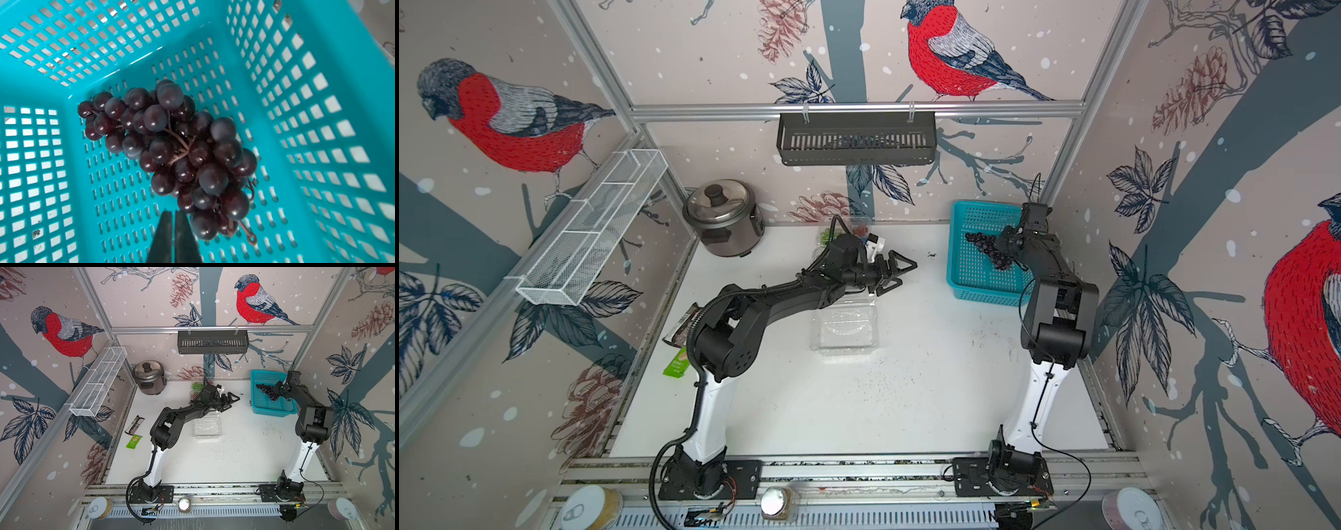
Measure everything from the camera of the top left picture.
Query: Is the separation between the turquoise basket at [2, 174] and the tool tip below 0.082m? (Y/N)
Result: N
